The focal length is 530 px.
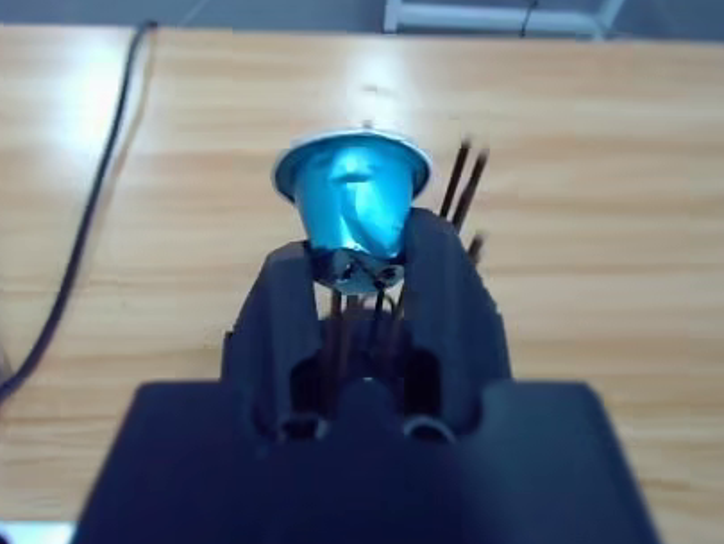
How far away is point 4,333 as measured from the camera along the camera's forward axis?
1.113 ft

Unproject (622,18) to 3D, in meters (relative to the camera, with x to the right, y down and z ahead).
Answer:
(0.976, -0.947, 1.959)

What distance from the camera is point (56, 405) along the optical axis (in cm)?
31.9

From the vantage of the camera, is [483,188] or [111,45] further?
[111,45]

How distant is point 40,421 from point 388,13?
1.68 m

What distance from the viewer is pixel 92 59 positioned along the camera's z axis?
47.3cm

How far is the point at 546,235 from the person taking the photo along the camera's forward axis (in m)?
0.41

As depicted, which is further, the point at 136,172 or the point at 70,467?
the point at 136,172

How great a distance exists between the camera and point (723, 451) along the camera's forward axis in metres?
0.34

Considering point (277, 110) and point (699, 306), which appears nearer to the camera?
point (699, 306)

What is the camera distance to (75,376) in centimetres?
33.0

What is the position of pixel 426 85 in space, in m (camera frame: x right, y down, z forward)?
(0.060, -0.173, 0.487)

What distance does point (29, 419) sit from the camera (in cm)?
31.4

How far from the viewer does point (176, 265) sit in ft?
1.23

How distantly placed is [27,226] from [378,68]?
321mm

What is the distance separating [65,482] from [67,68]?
355 mm

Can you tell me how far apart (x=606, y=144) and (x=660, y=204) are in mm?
72
